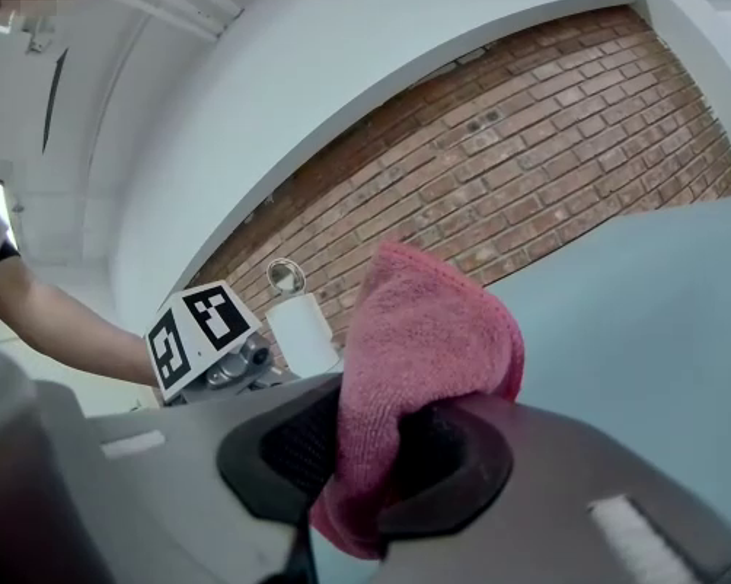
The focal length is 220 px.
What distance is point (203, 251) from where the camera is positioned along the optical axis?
915 mm

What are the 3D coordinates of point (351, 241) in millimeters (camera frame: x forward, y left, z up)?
(712, 46, 168)

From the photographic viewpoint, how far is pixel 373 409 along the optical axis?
7.6cm

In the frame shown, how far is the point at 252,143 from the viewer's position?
65.8 centimetres

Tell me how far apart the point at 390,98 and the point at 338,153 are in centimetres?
26.3

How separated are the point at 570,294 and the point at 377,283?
327 mm

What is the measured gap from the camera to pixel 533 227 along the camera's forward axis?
1.610 feet

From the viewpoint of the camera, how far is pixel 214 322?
0.527ft

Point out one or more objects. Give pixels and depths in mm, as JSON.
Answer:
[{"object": "cloth", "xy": [418, 344], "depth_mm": 86}]

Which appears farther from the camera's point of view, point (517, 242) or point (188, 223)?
point (188, 223)

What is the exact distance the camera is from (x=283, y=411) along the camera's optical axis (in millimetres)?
68

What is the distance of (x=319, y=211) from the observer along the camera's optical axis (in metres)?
0.74

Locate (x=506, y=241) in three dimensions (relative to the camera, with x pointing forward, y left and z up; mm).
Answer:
(528, -384, 132)

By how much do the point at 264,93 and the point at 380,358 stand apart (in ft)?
3.31

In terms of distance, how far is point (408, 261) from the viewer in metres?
0.10

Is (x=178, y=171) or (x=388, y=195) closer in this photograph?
(x=388, y=195)

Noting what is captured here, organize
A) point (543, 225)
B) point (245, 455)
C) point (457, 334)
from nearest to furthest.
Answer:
point (245, 455), point (457, 334), point (543, 225)

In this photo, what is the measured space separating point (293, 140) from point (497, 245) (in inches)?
27.41
